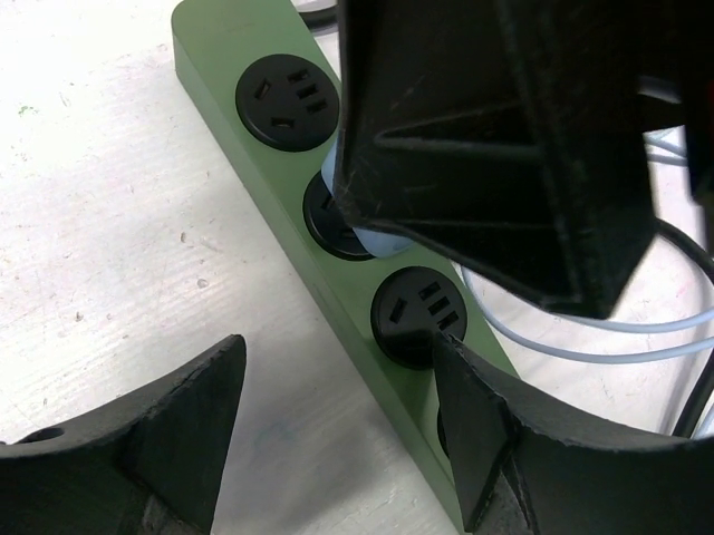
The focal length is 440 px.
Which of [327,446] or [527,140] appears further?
[327,446]

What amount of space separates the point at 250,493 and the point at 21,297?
104 millimetres

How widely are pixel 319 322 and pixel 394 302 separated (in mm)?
37

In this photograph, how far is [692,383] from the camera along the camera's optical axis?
22.6 centimetres

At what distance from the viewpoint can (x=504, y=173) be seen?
0.242ft

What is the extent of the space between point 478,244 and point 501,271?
10 mm

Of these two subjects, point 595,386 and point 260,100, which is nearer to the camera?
point 260,100

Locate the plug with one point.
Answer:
[383,242]

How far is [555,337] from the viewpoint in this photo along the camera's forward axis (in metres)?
0.206

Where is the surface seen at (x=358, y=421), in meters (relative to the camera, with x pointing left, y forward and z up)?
(0.002, 0.172, -0.060)

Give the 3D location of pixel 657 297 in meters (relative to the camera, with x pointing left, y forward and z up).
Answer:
(-0.156, 0.229, -0.014)

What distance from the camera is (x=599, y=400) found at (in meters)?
0.207

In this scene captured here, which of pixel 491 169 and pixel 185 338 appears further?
pixel 185 338

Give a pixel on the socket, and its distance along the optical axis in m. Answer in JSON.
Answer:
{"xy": [224, 84], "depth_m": 0.150}

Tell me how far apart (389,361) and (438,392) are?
0.064ft

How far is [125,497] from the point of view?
0.233ft

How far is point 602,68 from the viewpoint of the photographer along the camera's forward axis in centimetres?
5.1

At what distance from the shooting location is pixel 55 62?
0.160 meters

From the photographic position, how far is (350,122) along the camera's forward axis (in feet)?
0.312
